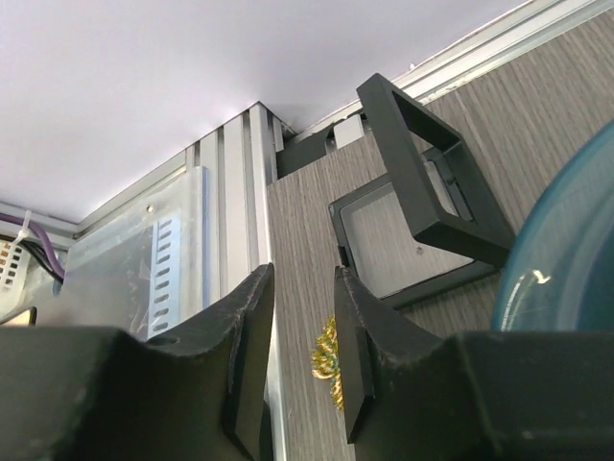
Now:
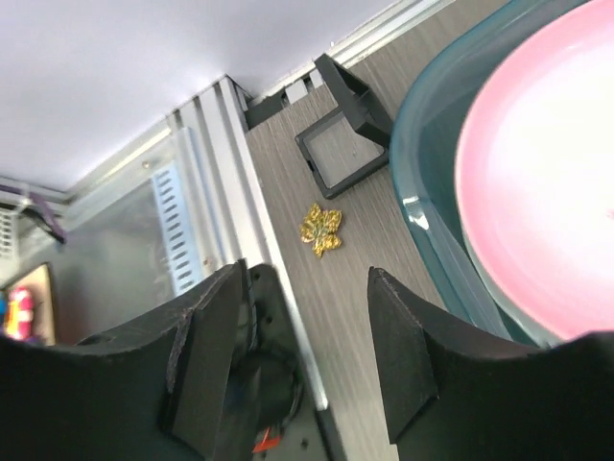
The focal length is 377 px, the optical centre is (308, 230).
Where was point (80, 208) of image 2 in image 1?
[82, 247]
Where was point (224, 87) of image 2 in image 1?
[253, 118]
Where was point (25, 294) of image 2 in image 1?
hidden
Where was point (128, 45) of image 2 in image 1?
[120, 56]
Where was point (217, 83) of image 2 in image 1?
[246, 110]
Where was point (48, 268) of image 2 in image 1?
[31, 315]
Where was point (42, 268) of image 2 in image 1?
[27, 314]
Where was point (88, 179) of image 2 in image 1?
[100, 212]
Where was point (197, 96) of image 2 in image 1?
[221, 125]
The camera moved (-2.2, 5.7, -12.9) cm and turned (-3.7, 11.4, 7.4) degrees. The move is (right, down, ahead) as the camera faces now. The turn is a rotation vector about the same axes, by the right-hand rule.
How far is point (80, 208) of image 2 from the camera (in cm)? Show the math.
Same point in image 1: (82, 247)
Lens distortion: small
Without the rotation = (82, 247) rotated by (3.7, -11.4, -7.4) degrees = (-31, 262)
Shift in x = -31 − 80 = -111 px
Pixels from centre = -31 − 308 = -339 px
Depth = (focal length × move right − pixels from centre × move ahead) / shift = (377 × (-2.2) − (-339) × (-12.9)) / (-111) = (-829.4 − 4373.1) / (-111) = -5202.5 / (-111) = 46.9 cm
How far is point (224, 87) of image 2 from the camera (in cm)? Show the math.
Same point in image 1: (253, 118)
Lens distortion: small
Without the rotation = (253, 118) rotated by (3.7, -11.4, -7.4) degrees = (154, 98)
Shift in x = 154 − 224 = -70 px
Pixels from centre = 154 − 308 = -154 px
Depth = (focal length × move right − pixels from centre × move ahead) / shift = (377 × (-2.2) − (-154) × (-12.9)) / (-70) = (-829.4 − 1986.6) / (-70) = -2816 / (-70) = 40.2 cm
